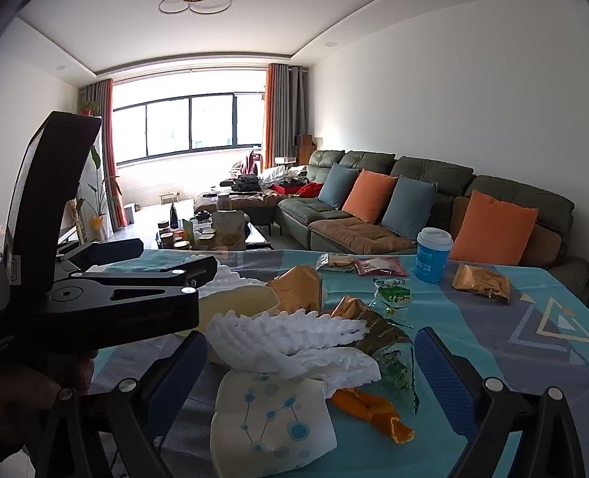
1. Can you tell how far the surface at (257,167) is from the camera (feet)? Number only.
13
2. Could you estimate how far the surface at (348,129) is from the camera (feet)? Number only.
9
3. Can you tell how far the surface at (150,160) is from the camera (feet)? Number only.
14
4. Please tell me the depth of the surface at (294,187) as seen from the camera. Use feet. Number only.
9
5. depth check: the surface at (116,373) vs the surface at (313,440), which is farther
surface at (116,373)
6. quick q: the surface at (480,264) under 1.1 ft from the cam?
no
